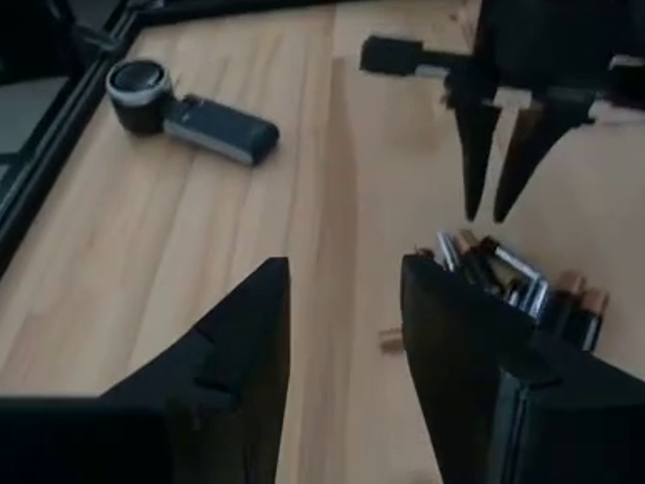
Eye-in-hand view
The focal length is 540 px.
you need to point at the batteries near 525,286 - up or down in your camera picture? down
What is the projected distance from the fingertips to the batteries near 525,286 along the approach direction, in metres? 0.188 m
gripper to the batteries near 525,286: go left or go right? right
